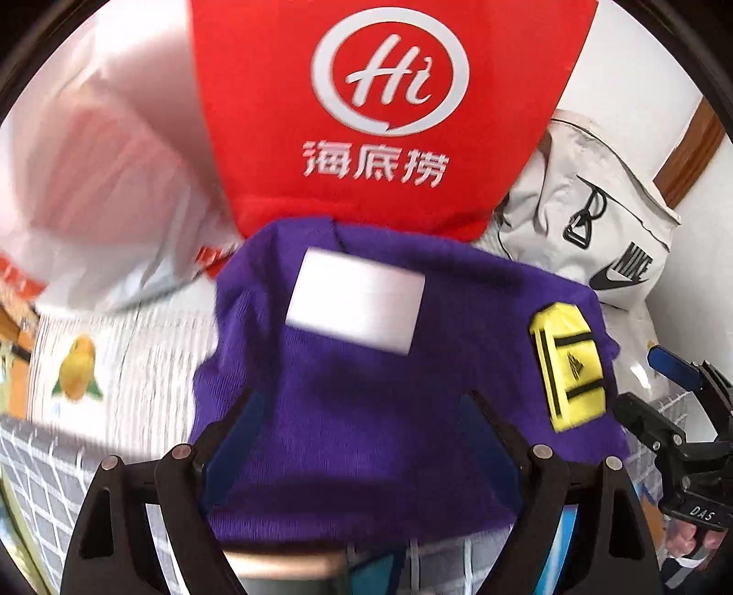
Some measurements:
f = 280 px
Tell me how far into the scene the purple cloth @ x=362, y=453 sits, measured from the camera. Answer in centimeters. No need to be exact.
Roughly 17 centimeters.
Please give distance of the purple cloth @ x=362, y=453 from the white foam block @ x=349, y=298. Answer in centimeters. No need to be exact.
Roughly 10 centimeters.
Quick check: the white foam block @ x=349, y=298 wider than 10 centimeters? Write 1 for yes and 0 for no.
0
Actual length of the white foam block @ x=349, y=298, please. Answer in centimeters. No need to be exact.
Roughly 8 centimeters.
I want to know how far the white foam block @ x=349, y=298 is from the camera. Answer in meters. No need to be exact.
Roughly 0.17 meters.
